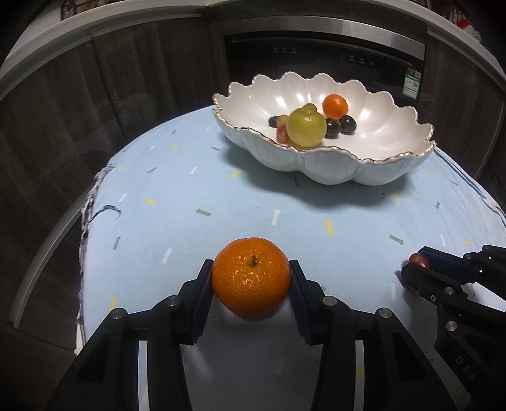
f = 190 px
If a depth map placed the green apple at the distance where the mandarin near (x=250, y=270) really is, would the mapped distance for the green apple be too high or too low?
too low
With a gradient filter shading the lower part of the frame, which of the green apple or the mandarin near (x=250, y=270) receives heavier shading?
the mandarin
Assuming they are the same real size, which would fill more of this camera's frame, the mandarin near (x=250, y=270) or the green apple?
the mandarin
